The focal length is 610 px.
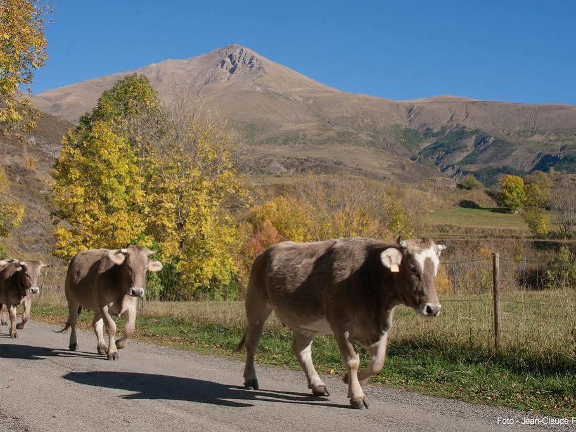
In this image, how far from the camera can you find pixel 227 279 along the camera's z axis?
34.6 metres

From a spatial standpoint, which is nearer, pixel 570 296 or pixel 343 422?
pixel 343 422

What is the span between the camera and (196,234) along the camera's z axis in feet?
103

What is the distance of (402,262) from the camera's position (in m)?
7.84

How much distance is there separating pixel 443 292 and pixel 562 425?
13.0 metres

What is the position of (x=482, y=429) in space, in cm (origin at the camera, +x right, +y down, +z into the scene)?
(233, 255, 739)

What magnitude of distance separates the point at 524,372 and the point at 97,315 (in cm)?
885

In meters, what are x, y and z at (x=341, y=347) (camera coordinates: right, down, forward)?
(0.70, 1.72, 8.06)

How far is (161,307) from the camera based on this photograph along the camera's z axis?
2267 centimetres

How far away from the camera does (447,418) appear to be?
7958mm

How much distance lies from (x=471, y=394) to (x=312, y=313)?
280 centimetres

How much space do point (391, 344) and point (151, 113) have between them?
31335 mm

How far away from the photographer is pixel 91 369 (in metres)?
11.3

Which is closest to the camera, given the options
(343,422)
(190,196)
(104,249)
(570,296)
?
(343,422)

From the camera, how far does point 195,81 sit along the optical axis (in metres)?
38.4

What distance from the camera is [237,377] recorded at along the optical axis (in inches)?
424

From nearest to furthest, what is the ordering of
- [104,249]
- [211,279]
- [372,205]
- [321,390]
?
[321,390], [104,249], [211,279], [372,205]

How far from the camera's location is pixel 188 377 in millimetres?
10701

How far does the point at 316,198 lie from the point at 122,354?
39401 mm

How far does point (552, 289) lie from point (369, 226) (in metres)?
36.9

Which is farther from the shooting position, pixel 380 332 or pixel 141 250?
pixel 141 250

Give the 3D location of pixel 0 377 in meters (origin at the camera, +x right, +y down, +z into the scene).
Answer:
(-4.95, 2.78, 10.49)

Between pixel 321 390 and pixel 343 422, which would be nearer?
pixel 343 422
